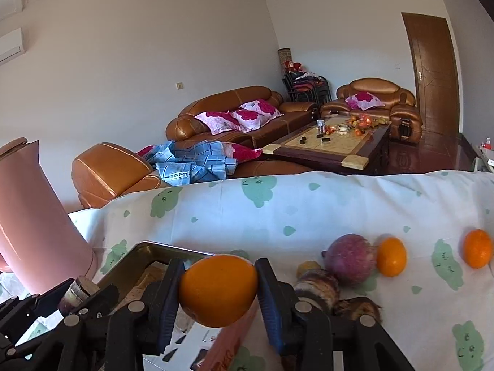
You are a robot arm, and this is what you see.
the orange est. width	37 millimetres
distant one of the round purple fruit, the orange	the round purple fruit
